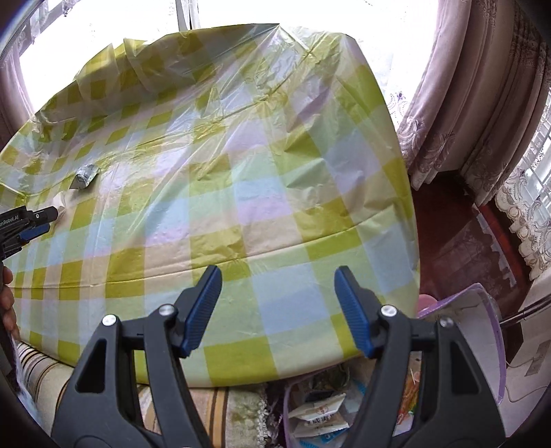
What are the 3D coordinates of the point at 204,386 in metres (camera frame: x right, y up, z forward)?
(-0.064, -0.147, 0.128)

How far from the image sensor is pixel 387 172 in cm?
18.0

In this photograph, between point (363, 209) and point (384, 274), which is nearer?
point (384, 274)

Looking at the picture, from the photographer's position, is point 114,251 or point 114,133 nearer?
point 114,251

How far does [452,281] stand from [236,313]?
1.22 m

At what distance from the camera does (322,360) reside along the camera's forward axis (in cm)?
14.2

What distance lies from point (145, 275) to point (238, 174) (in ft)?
0.52

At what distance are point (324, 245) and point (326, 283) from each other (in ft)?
0.12

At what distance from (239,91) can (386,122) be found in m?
0.27

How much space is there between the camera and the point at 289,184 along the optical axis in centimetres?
24.3

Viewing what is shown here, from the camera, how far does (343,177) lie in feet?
0.72

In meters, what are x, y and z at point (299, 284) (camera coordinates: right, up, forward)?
(0.018, -0.062, 0.181)

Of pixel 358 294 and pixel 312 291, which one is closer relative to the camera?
pixel 358 294

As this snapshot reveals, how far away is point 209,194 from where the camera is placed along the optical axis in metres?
0.24

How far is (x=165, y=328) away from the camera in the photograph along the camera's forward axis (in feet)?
0.20

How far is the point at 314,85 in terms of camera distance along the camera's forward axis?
240mm

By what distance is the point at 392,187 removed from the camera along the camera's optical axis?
0.18 metres
